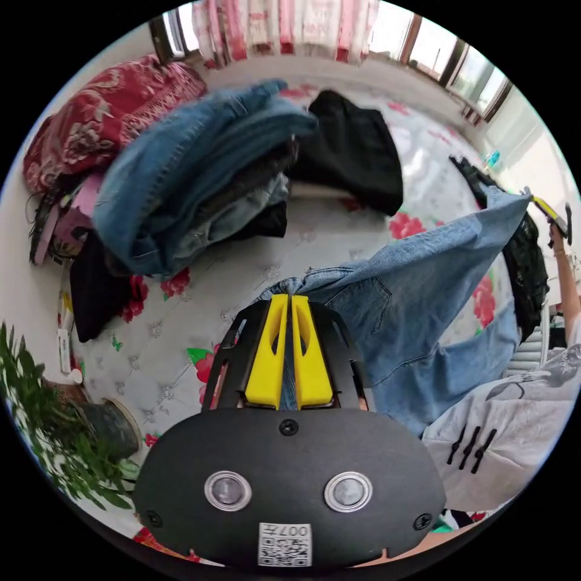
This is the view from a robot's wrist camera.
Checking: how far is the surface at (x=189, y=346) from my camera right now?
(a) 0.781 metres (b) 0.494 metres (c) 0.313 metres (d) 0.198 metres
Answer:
c
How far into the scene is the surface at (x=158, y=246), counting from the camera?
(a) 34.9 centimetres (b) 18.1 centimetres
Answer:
b
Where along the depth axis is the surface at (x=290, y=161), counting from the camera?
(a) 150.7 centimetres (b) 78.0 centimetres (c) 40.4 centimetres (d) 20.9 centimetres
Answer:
d
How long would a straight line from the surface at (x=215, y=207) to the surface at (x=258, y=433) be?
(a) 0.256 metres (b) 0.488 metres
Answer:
a
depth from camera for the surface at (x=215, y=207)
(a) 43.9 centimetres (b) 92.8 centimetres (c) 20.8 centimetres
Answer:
c
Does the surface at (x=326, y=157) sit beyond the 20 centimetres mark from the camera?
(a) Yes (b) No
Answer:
a
